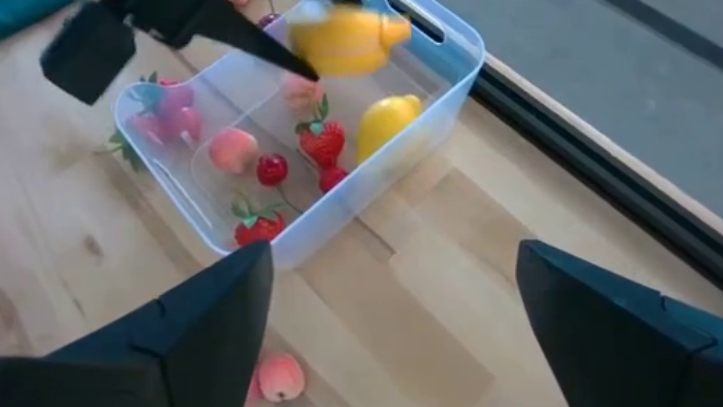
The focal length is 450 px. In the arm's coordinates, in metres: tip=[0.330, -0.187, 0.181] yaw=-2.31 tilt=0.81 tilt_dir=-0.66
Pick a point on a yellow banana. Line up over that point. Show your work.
Yellow banana: pixel (344, 42)
Spot straight below the gripper: (408, 344)
Offset right in the picture ≈ -0.028 m
Offset up in the picture ≈ 0.129 m
Picture right, in the arm's axes = (cos(yaw), sin(yaw)) = (cos(-2.31), sin(-2.31)) = (-0.674, -0.739)
Picture up, in the arm's axes = (-sin(yaw), cos(yaw)) = (0.739, -0.674)
Move = offset right × picture right + offset up × picture up = -0.028 × (-0.674, -0.739) + 0.129 × (0.739, -0.674) = (0.114, -0.066) m
New position = tip + move = (0.330, -0.187) + (0.114, -0.066) = (0.444, -0.253) m
Distance to move = √(0.114² + (-0.066)²) = 0.132 m
Lined up already (within 0.02 m)? 0.132 ≥ 0.02, so no
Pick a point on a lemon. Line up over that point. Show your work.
Lemon: pixel (388, 121)
Spot straight below the gripper: (408, 344)
Offset right in the picture ≈ -0.009 m
Offset up in the picture ≈ 0.133 m
Picture right, in the arm's axes = (cos(yaw), sin(yaw)) = (cos(-2.31), sin(-2.31)) = (-0.674, -0.739)
Picture up, in the arm's axes = (-sin(yaw), cos(yaw)) = (0.739, -0.674)
Move = offset right × picture right + offset up × picture up = -0.009 × (-0.674, -0.739) + 0.133 × (0.739, -0.674) = (0.104, -0.083) m
New position = tip + move = (0.330, -0.187) + (0.104, -0.083) = (0.434, -0.270) m
Distance to move = √(0.104² + (-0.083)²) = 0.133 m
Lined up already (within 0.02 m)? 0.133 ≥ 0.02, so no
